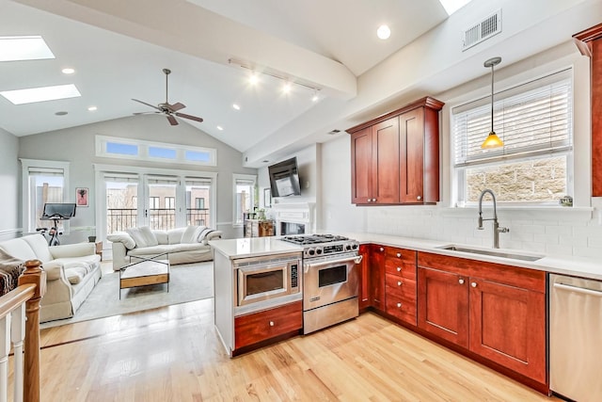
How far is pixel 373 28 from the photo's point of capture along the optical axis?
2.76 meters

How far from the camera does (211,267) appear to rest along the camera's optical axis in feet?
18.1

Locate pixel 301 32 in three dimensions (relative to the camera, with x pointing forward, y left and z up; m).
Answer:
(3.10, -0.01, 2.04)

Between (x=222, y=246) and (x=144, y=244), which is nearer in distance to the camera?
(x=222, y=246)

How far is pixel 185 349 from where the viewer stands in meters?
2.42

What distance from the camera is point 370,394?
6.03 ft

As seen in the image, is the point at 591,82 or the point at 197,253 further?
the point at 197,253

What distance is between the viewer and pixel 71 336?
2.65 m

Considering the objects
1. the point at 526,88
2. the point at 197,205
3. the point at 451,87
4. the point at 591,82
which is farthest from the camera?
the point at 197,205

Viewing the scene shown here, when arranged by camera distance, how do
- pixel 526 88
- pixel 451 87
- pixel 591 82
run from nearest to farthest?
pixel 591 82, pixel 526 88, pixel 451 87

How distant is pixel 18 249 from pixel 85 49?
2736 mm

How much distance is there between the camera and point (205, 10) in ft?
7.67

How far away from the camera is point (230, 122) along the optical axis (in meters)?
6.36

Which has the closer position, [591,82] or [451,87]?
[591,82]

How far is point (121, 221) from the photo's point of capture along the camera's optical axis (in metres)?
6.68

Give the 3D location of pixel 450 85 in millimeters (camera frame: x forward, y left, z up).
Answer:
(2707, -1575, 1222)

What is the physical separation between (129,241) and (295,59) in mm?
4885

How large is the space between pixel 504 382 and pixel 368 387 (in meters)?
1.04

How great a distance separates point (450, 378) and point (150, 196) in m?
7.42

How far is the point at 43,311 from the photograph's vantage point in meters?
2.91

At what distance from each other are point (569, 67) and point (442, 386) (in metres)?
2.68

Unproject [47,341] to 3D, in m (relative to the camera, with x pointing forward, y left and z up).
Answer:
(2.55, 2.52, -1.39)

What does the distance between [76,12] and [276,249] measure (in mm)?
2433
